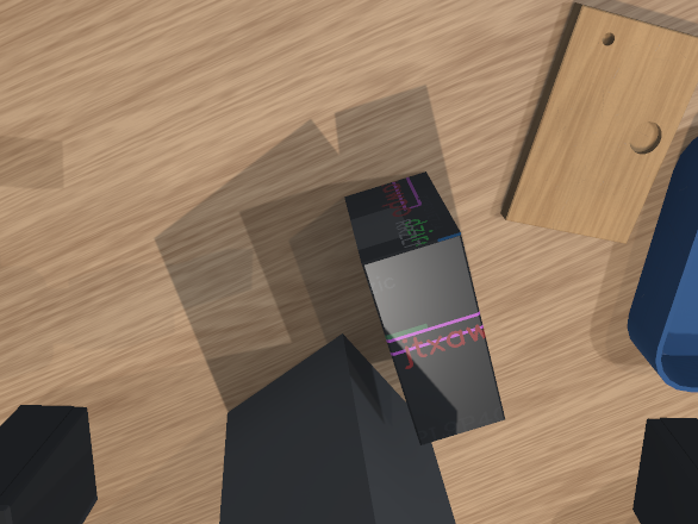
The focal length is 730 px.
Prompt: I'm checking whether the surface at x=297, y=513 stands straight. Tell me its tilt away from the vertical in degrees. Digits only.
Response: 0

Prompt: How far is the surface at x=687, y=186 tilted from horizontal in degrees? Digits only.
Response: 90

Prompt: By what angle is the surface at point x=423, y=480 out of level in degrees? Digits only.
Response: 90

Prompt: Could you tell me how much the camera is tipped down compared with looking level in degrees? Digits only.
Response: 63

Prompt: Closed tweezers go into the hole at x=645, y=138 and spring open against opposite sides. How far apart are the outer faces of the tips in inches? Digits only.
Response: 0.5

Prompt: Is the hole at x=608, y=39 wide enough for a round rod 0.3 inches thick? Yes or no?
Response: No.

